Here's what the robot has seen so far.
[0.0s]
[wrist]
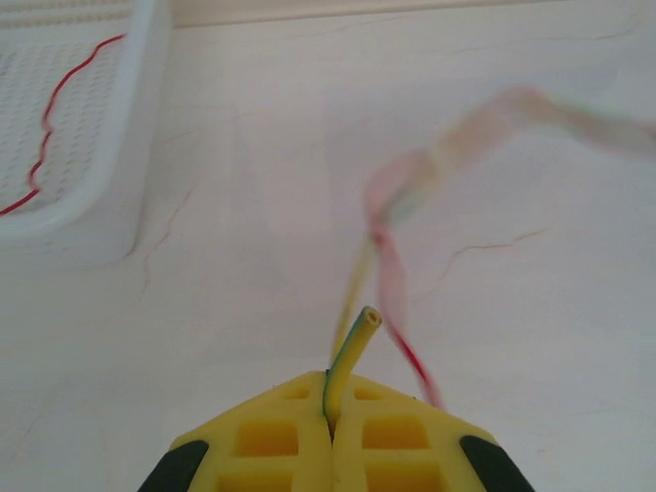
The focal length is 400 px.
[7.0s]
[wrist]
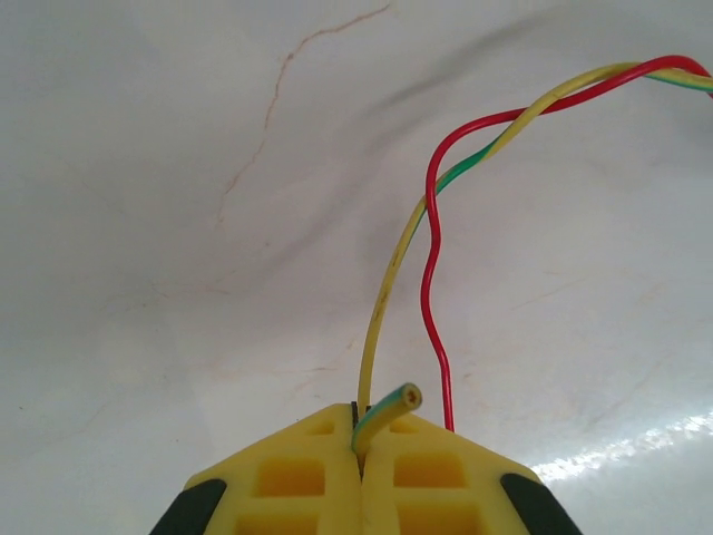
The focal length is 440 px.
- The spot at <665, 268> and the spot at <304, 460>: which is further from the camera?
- The spot at <665, 268>.
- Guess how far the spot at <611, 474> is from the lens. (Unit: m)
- 0.151 metres.
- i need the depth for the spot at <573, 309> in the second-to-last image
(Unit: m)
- 0.261 metres.
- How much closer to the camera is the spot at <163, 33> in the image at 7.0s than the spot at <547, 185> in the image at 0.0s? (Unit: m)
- 0.153 metres.
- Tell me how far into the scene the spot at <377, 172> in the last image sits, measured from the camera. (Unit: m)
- 0.153 metres.
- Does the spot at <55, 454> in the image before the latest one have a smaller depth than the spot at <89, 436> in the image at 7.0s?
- No.
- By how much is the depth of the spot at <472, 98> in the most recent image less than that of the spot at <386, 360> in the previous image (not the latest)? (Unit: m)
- 0.100 metres.
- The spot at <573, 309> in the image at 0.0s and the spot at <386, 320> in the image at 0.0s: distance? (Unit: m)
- 0.122 metres.
